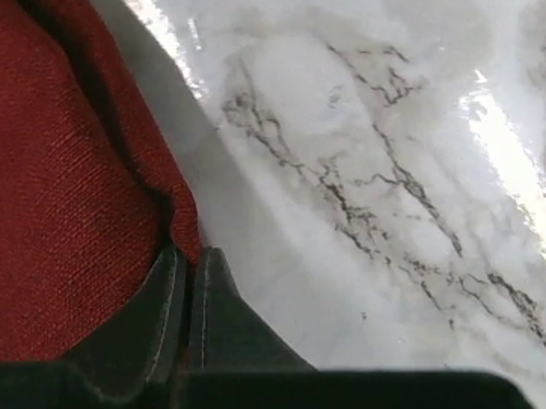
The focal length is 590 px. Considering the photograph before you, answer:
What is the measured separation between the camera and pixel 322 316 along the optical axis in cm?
19.2

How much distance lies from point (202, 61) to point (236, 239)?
0.190 ft

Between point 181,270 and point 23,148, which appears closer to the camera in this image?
point 181,270

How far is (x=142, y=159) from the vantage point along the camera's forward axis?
0.16 m

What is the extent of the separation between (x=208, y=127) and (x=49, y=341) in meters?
0.08

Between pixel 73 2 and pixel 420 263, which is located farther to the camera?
pixel 420 263

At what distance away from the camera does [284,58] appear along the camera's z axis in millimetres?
184

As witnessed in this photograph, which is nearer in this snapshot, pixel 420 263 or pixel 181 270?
pixel 181 270

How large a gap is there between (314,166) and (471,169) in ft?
0.15

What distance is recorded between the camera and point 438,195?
0.18 m

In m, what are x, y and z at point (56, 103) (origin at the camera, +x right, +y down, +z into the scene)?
(-0.061, -0.028, 0.161)

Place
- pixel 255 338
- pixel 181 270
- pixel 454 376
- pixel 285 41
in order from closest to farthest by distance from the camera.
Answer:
pixel 454 376
pixel 255 338
pixel 181 270
pixel 285 41

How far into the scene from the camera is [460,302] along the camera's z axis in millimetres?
188

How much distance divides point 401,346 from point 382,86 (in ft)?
0.27

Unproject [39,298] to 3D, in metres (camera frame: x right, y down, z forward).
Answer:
(-0.072, 0.029, 0.176)

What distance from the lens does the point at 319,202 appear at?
0.19 metres

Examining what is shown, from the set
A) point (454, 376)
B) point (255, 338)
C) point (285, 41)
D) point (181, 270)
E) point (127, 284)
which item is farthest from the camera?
point (285, 41)

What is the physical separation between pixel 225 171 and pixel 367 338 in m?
0.07

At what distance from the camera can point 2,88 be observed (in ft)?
0.54

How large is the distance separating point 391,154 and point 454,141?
0.75 inches

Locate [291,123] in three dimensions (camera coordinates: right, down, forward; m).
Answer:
(0.006, -0.026, 0.186)

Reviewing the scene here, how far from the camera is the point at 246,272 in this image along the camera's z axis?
19.2 cm

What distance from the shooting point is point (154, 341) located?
0.09 m
